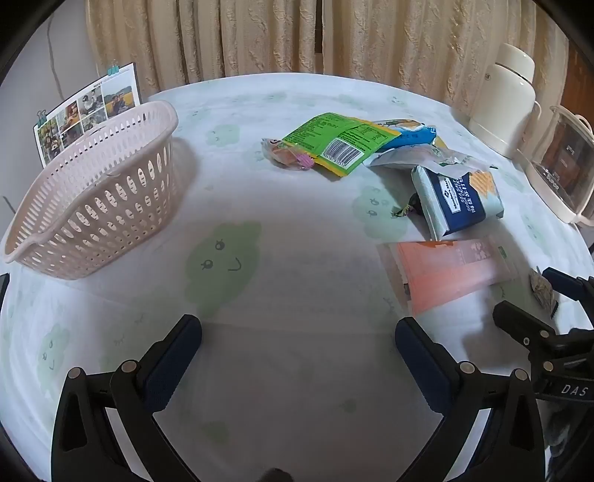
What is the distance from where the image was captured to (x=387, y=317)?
11.5cm

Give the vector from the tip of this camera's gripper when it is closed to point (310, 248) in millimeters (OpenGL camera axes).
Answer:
(8, 36, -11)

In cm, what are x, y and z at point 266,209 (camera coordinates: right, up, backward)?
(-2.3, 3.0, -16.2)

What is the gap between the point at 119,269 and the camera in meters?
0.13

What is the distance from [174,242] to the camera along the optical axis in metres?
0.14

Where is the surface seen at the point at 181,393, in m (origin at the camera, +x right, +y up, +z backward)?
(-0.058, -0.071, -0.087)

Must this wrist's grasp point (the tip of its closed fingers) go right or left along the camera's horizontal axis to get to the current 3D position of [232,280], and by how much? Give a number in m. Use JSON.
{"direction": "left", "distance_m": 0.037}

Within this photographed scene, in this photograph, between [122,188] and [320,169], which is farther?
[320,169]

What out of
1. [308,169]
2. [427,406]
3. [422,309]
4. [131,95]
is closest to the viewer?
[427,406]

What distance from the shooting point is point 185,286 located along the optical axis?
12.3 centimetres

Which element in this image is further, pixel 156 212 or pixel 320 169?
pixel 320 169

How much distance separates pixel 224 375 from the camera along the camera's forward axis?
9.5 centimetres

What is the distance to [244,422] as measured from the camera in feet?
0.27

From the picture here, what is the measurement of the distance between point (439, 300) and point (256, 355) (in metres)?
0.11

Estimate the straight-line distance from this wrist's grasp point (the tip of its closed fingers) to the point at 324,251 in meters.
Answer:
0.04

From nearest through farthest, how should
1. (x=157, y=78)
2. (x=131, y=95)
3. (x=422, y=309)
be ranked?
(x=422, y=309) → (x=131, y=95) → (x=157, y=78)

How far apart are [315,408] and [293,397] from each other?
11 millimetres

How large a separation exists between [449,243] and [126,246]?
22.2cm

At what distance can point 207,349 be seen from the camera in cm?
10.2

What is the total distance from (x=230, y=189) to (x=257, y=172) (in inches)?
1.19

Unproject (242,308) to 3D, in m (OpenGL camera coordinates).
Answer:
(-0.030, -0.031, -0.117)

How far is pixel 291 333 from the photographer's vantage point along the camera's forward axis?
0.360ft

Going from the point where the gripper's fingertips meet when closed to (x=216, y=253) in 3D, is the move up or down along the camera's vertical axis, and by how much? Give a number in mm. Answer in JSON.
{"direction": "up", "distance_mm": 33}

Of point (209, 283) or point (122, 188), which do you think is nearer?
point (122, 188)

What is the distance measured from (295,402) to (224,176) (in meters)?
0.18

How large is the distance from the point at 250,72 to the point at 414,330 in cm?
98.7

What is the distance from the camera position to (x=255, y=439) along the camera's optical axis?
7.6cm
